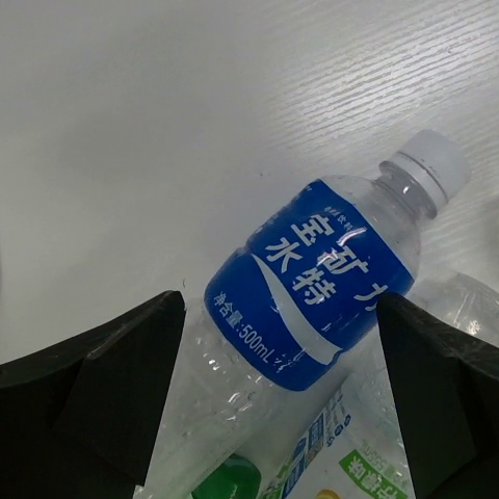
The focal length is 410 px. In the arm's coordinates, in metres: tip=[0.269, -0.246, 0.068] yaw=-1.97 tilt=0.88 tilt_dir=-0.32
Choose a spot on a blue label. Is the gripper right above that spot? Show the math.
Blue label: pixel (312, 281)
Where the gripper would land: (278, 299)
Gap right in the image ≈ 0.013 m
Gap up in the image ≈ 0.008 m
Image right, in the arm's axes = (cos(yaw), sin(yaw)) = (cos(-1.97), sin(-1.97)) = (-0.389, -0.921)
Image up, in the arm's axes = (-sin(yaw), cos(yaw)) = (0.921, -0.389)
Move = gap right × image right + gap up × image up = 0.013 × (-0.389, -0.921) + 0.008 × (0.921, -0.389) = (0.002, -0.015) m
New position = tip + move = (0.269, -0.246) + (0.002, -0.015) = (0.271, -0.261) m
Length of the move = √(0.002² + (-0.015)²) = 0.015 m
Lined up (within 0.02 m)? 0.015 < 0.02, so yes
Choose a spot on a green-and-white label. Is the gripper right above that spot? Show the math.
Green-and-white label: pixel (374, 457)
Where the gripper would land: (278, 299)
Gap right in the image ≈ 0.034 m
Gap up in the image ≈ -0.056 m
Image right, in the arm's axes = (cos(yaw), sin(yaw)) = (cos(-1.97), sin(-1.97)) = (-0.389, -0.921)
Image up, in the arm's axes = (-sin(yaw), cos(yaw)) = (0.921, -0.389)
Move = gap right × image right + gap up × image up = 0.034 × (-0.389, -0.921) + (-0.056) × (0.921, -0.389) = (-0.065, -0.010) m
New position = tip + move = (0.269, -0.246) + (-0.065, -0.010) = (0.204, -0.256) m
Length of the move = √((-0.065)² + (-0.010)²) = 0.066 m
Lined up (within 0.02 m)? 0.066 ≥ 0.02, so no
